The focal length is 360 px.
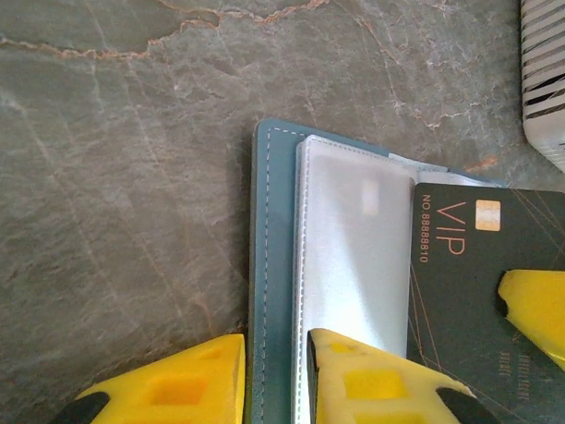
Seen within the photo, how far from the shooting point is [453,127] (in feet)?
0.595

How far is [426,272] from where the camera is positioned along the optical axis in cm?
12.9

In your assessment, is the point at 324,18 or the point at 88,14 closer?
the point at 88,14

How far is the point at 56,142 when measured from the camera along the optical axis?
0.252ft

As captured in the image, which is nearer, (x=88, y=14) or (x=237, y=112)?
(x=88, y=14)

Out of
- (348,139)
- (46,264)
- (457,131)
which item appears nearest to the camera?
(46,264)

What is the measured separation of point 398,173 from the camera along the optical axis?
0.131 meters

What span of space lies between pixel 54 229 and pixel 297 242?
59mm

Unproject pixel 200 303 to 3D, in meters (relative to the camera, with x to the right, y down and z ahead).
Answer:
(-0.021, 0.023, 0.092)

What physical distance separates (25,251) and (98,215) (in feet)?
0.050

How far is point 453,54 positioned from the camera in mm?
190

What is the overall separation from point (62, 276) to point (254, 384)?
0.053 meters

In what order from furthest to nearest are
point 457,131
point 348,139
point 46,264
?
point 457,131
point 348,139
point 46,264

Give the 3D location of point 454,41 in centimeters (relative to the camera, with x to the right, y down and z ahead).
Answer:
(9.1, -9.0, 19.2)

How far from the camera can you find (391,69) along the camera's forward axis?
0.155 meters

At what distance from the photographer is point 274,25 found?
118 millimetres

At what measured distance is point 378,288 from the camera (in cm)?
12.0

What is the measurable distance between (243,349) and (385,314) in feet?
0.192

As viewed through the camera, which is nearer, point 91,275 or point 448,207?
point 91,275

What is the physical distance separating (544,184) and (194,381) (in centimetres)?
26.8

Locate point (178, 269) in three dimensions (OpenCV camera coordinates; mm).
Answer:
(-26, 14, 89)

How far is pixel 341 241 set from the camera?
111mm

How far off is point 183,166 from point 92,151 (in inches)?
0.84
